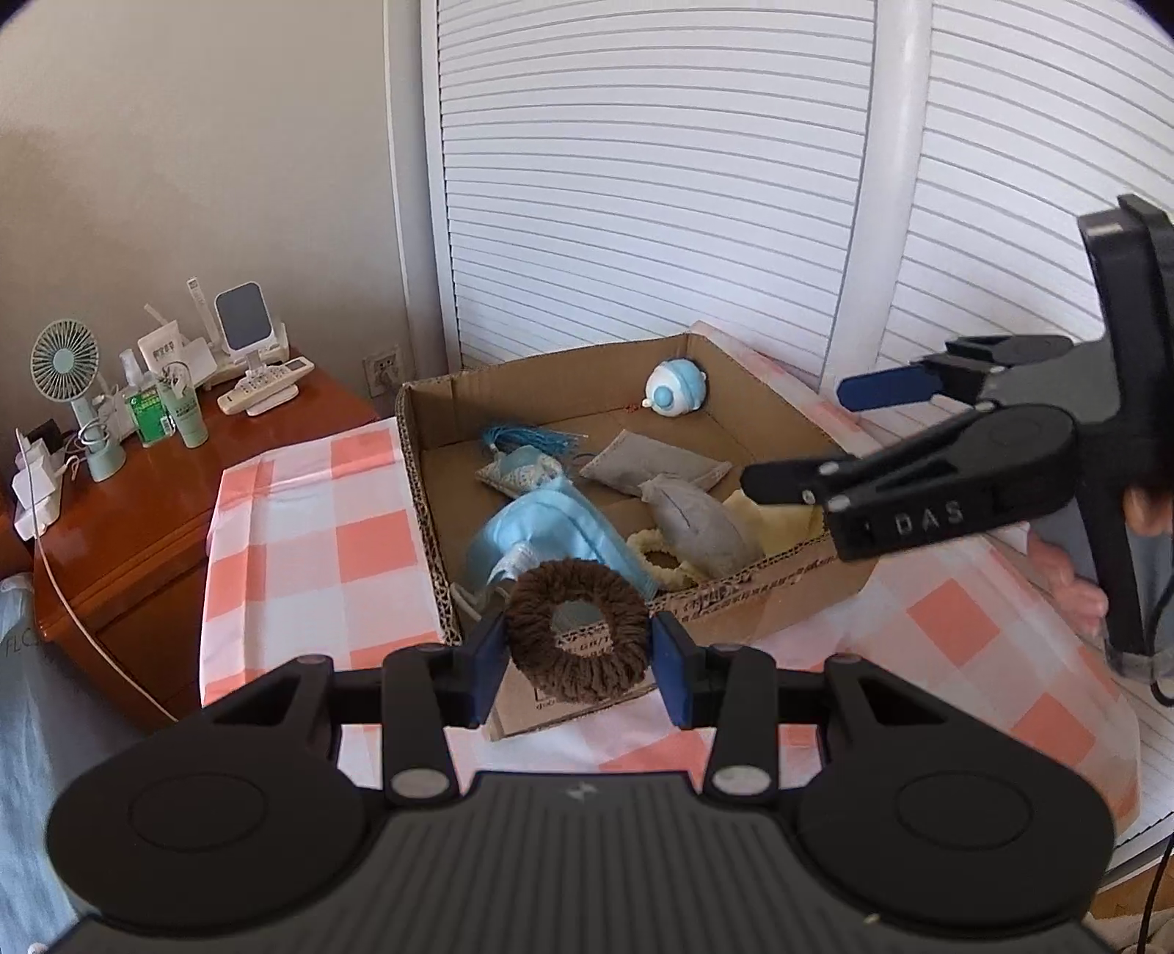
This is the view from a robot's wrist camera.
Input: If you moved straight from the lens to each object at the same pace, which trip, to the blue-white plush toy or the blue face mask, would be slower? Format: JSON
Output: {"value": "the blue-white plush toy"}
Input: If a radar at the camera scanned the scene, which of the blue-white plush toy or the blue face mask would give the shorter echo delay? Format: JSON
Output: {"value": "the blue face mask"}
